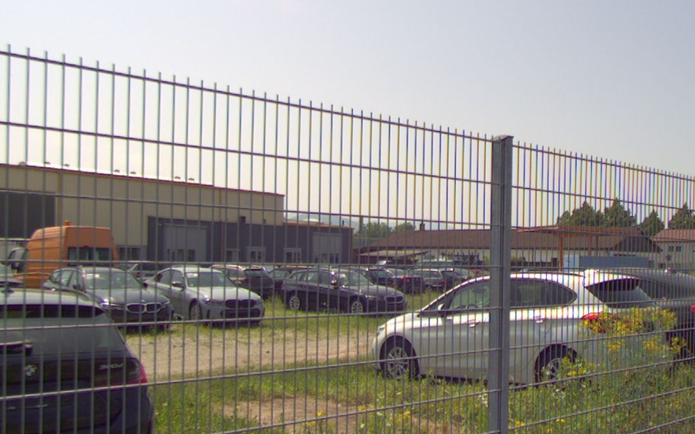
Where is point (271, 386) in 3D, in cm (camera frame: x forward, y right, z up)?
(970, -100, -217)

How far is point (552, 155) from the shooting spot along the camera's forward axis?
12.3 ft

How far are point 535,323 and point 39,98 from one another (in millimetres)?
7528

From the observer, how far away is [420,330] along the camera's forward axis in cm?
1024

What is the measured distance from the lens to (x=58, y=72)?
237 centimetres

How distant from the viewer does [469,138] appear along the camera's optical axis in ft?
11.5

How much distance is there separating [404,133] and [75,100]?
1.40 metres

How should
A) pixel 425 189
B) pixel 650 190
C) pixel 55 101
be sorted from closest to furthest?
1. pixel 55 101
2. pixel 425 189
3. pixel 650 190

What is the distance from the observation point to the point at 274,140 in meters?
2.80

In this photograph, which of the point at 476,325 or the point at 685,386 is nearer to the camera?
the point at 685,386

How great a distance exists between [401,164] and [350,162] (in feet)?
0.82

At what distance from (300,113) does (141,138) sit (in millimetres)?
631

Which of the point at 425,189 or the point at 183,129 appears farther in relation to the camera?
the point at 425,189

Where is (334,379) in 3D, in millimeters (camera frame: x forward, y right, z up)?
(10155, -170, -2183)

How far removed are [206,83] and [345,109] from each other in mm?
619

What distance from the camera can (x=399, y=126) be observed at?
3.16 meters

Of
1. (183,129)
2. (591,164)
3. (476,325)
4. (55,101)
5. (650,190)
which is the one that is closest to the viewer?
(55,101)

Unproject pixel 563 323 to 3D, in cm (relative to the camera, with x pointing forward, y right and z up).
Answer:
(864, 260, -122)

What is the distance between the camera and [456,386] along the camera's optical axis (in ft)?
30.5

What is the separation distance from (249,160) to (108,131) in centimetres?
52

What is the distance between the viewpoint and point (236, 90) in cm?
272

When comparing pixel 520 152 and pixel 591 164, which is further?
pixel 591 164

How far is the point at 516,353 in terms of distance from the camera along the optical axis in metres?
9.05
